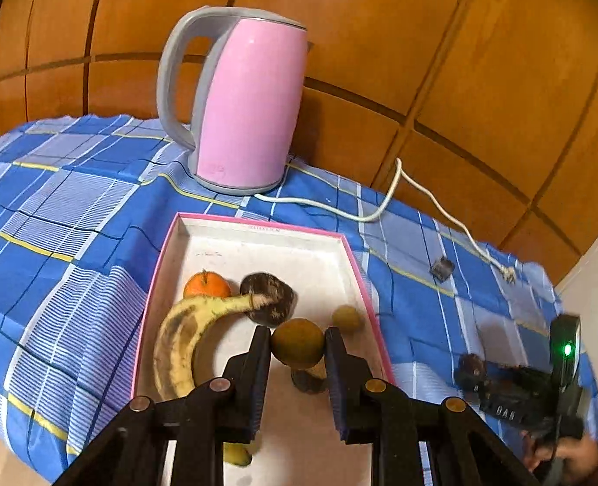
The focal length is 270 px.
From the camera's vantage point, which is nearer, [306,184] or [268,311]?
[268,311]

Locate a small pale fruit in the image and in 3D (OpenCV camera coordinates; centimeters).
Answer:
(347, 317), at (4.4, 6.7, 23.1)

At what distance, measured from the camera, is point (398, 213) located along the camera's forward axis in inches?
18.68

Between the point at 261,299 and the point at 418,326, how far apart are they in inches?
8.15

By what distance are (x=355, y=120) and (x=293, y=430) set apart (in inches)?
19.08

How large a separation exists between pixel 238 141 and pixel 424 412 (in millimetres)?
321

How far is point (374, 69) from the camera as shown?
1.275ft

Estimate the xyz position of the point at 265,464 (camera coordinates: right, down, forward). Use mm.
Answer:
(-22, 150, 134)

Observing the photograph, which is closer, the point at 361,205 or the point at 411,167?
the point at 361,205

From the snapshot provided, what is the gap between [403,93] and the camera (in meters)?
0.405

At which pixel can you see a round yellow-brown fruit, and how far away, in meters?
(298, 342), 0.107 meters

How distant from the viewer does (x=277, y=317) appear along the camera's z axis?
0.208 metres

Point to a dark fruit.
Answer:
(270, 298)

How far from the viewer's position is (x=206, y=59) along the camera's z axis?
246mm

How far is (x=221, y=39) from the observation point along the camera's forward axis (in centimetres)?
22.9

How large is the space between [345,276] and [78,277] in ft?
0.923

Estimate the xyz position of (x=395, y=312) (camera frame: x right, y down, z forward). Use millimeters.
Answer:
(112, 78, 285)

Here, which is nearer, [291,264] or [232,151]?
[291,264]

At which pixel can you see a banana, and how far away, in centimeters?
(181, 343), 15.4 centimeters

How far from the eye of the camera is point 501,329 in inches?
13.25

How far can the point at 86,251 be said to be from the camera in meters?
0.218

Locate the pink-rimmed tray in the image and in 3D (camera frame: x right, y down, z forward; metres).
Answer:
[354,275], at (0.057, 0.032, 0.268)
